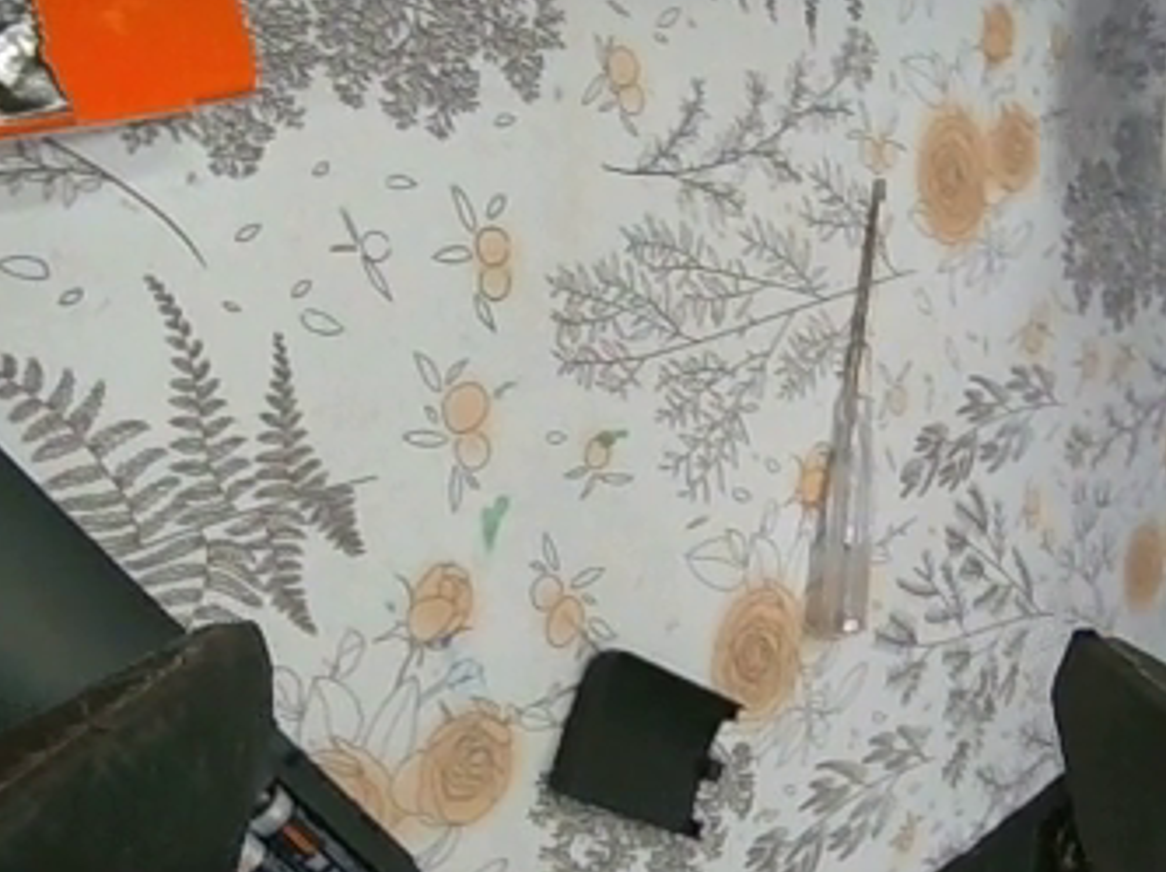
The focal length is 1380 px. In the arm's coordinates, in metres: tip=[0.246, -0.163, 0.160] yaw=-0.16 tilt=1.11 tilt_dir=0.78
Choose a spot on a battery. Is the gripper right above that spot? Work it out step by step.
Battery: pixel (288, 831)
Going straight down, the gripper lands at: (96, 568)
Error right in the image ~ 0.037 m
Error up in the image ~ -0.056 m
Image right, in the arm's axes = (cos(yaw), sin(yaw)) = (cos(-0.16), sin(-0.16)) = (0.987, -0.159)
Image up, in the arm's axes = (-sin(yaw), cos(yaw)) = (0.159, 0.987)
Move = error right * image right + error up * image up = 0.037 * (0.987, -0.159) + (-0.056) * (0.159, 0.987) = (0.028, -0.061) m
Goal = tip + move = (0.246, -0.163) + (0.028, -0.061) = (0.274, -0.224) m
Distance to move = sqrt(0.028**2 + (-0.061)**2) = 0.067 m
Lined up (within 0.02 m)? 0.067 >= 0.02, so no
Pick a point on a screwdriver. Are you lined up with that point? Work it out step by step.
Screwdriver: pixel (849, 502)
Going straight down, the gripper lands at: (96, 568)
Error right in the image ~ 0.234 m
Error up in the image ~ -0.002 m
Image right, in the arm's axes = (cos(yaw), sin(yaw)) = (cos(-0.16), sin(-0.16)) = (0.987, -0.159)
Image up, in the arm's axes = (-sin(yaw), cos(yaw)) = (0.159, 0.987)
Move = error right * image right + error up * image up = 0.234 * (0.987, -0.159) + (-0.002) * (0.159, 0.987) = (0.231, -0.039) m
Goal = tip + move = (0.246, -0.163) + (0.231, -0.039) = (0.477, -0.202) m
Distance to move = sqrt(0.231**2 + (-0.039)**2) = 0.234 m
Lined up (within 0.02 m)? 0.234 >= 0.02, so no
